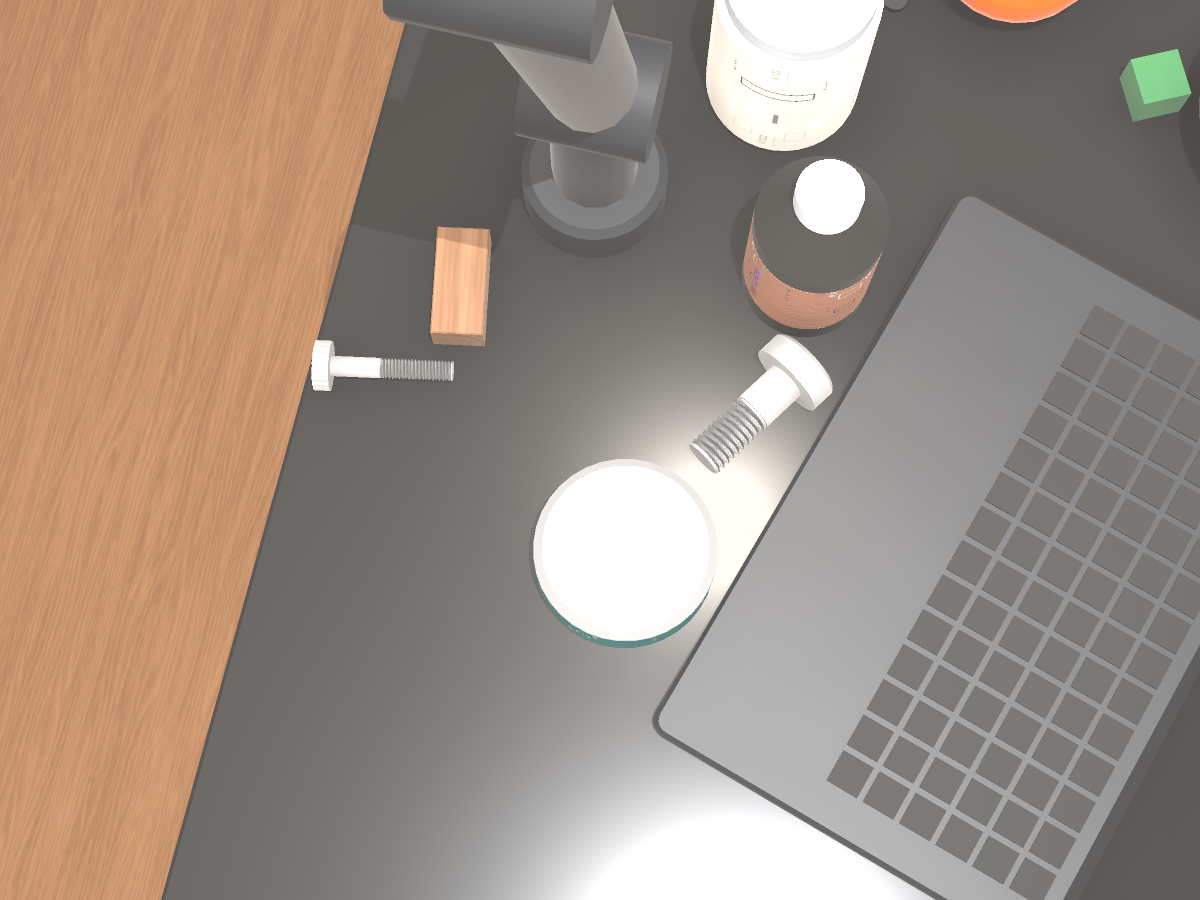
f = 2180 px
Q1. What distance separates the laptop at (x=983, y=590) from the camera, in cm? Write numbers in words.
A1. One hundred two centimetres

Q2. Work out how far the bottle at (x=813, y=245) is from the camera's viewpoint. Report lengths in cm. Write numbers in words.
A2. Ninety-six centimetres

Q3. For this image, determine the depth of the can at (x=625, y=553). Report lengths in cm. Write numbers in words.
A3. One hundred centimetres

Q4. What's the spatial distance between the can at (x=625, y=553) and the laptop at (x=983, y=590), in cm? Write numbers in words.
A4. Seventeen centimetres

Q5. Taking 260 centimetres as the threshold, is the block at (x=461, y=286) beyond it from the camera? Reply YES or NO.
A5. NO

